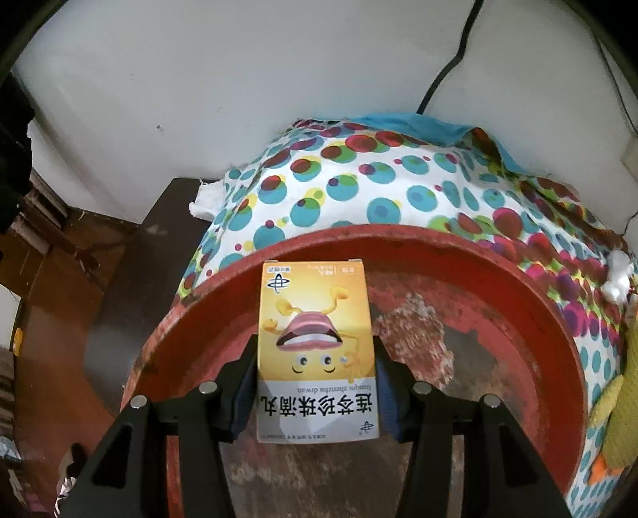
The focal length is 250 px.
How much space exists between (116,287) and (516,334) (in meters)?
0.584

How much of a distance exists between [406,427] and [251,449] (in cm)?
11.2

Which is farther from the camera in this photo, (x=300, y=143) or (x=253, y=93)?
(x=253, y=93)

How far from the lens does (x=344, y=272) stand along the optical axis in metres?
0.120

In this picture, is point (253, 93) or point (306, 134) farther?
point (253, 93)

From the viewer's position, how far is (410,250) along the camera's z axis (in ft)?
0.467

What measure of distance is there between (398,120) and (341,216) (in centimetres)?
15.1

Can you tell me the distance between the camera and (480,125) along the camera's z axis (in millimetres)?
186

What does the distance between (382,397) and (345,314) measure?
0.041 m

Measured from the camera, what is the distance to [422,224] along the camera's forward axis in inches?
6.15

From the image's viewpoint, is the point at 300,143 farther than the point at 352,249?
Yes

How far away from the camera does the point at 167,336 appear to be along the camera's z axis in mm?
122

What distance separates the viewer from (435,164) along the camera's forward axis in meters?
0.176

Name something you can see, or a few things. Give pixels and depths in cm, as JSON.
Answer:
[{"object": "yellow medicine box", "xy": [315, 347], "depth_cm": 10.2}, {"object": "worn red tray", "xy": [499, 295], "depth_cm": 13.2}]

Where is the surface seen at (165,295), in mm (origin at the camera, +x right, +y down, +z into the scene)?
(-240, 32, 342)

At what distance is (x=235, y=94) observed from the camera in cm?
25.8

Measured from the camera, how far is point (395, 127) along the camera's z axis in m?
0.217

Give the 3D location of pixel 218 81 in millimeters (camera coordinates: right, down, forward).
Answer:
(-134, -268, 241)
